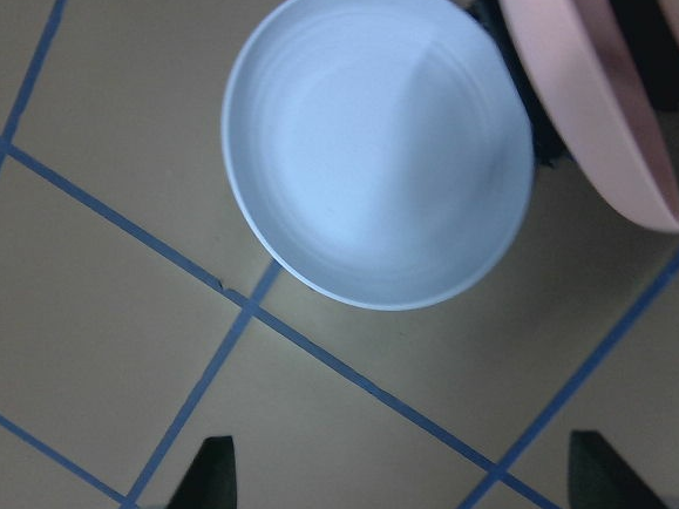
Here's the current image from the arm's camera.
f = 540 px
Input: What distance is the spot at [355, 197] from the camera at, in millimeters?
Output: 380
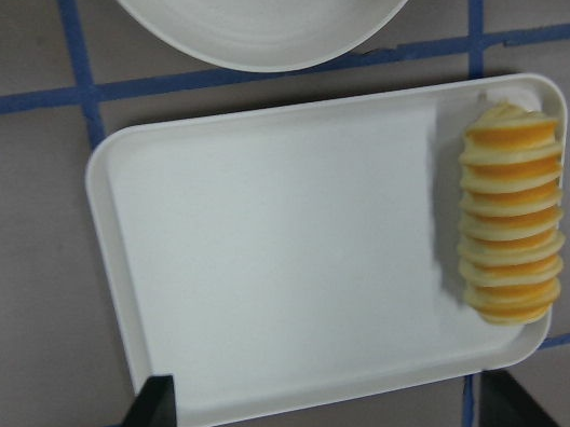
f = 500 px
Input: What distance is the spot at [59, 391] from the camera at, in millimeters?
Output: 353
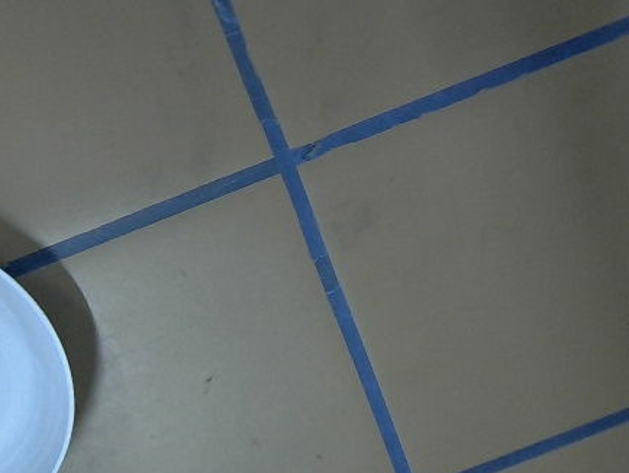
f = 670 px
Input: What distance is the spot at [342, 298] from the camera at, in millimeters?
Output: 418
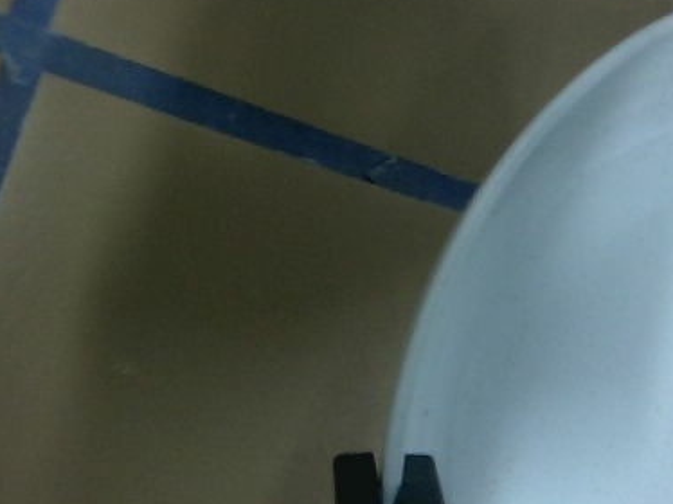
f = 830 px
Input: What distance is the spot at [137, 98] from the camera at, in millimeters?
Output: 213
